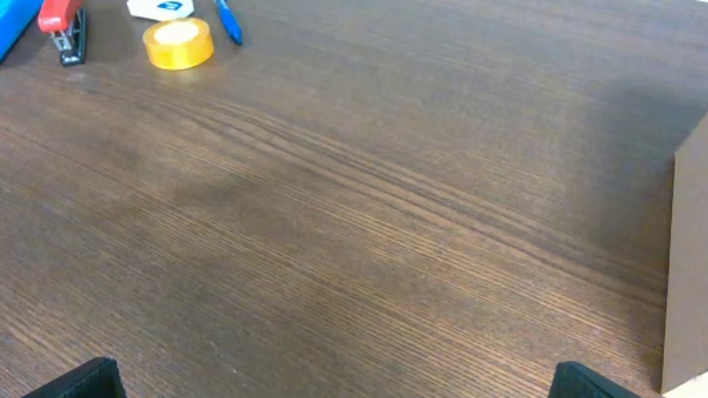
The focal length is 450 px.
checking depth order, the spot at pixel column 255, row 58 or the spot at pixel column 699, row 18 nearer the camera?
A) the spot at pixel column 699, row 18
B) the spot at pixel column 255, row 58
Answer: B
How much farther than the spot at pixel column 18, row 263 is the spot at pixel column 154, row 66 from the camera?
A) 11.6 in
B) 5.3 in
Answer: B
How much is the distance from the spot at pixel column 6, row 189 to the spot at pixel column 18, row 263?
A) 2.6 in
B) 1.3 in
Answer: A
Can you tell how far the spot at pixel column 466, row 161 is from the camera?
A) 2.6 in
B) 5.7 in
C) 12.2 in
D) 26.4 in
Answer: C
